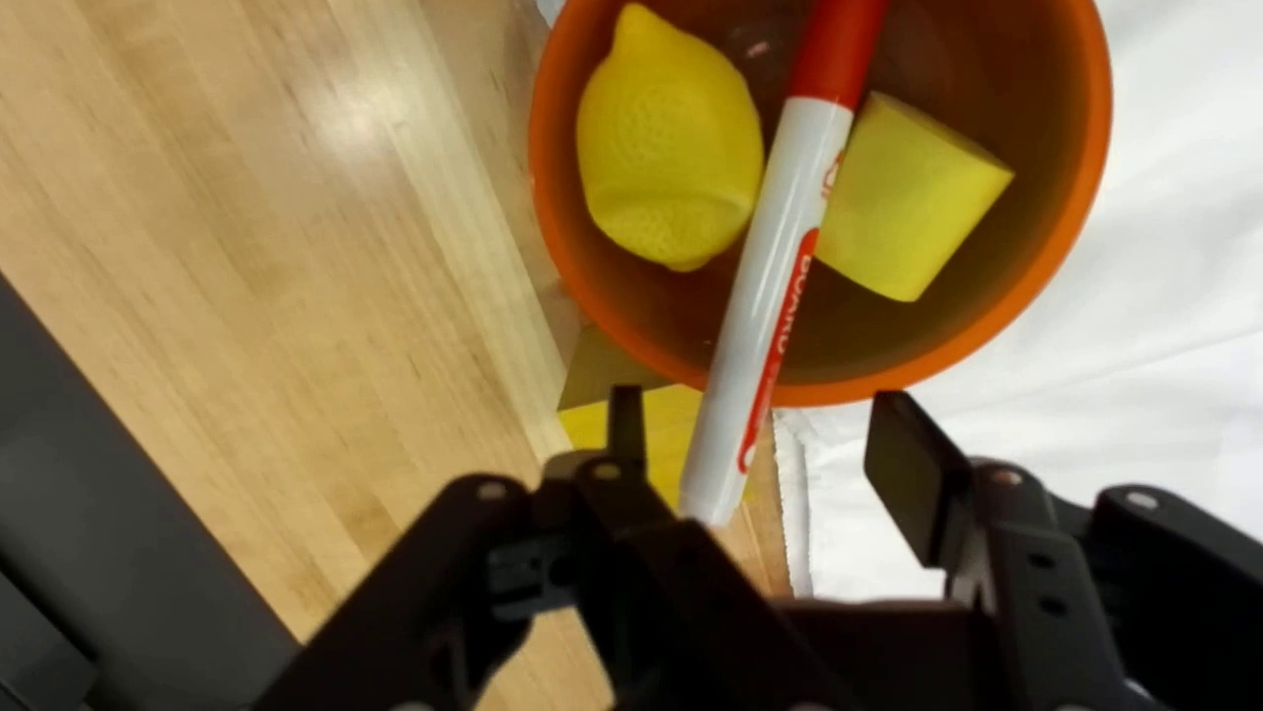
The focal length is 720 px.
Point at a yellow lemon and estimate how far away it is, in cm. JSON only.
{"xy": [670, 147], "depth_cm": 15.3}
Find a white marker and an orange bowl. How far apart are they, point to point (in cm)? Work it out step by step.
White marker: at (761, 297), depth ≈ 15.7 cm
Orange bowl: at (1071, 211), depth ≈ 15.7 cm
Gap in the image plane ≈ 7.0 cm
Depth gap = 15.7 − 15.7 = 0.0 cm
Total distance = √(gap in the image plane² + depth gap²) = √(7.0² + 0.0²) = 7.0 cm
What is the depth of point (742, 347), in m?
0.159
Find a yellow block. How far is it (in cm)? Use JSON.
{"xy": [913, 197], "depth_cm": 15.8}
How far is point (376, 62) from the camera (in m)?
0.218
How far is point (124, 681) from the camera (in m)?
2.290
